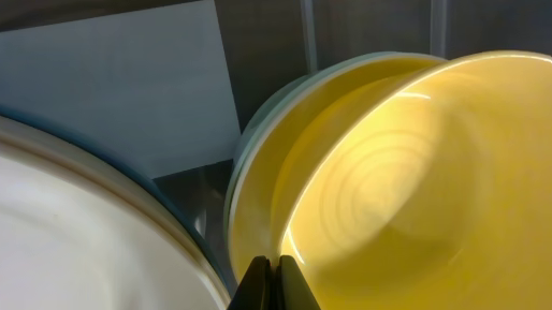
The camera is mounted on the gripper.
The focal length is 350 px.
- Which is at less depth: pixel column 293, row 32 or pixel column 91, row 248?
= pixel column 91, row 248
- How far off is pixel column 426, row 266 from whoever took this picture? I need it in inches. Leave out the unit.
= 6.0
- How far is pixel column 91, row 248 to pixel column 508, row 114? I need it in inches. Leave out the unit.
= 6.3
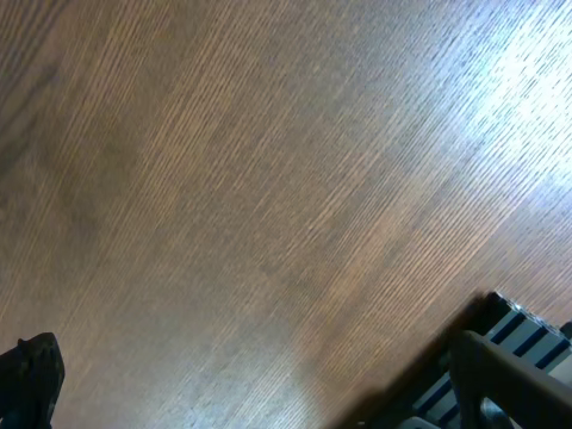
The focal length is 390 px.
- Which is at less depth: pixel column 352, row 180 or pixel column 106, row 386?
= pixel column 352, row 180
- How far off is pixel column 267, row 20 from whoever took this picture? I need it in inches. Leave out the unit.
= 8.4
- How far is pixel column 255, row 299 to pixel column 541, row 74? I need it in inches. Leave out the unit.
= 8.8
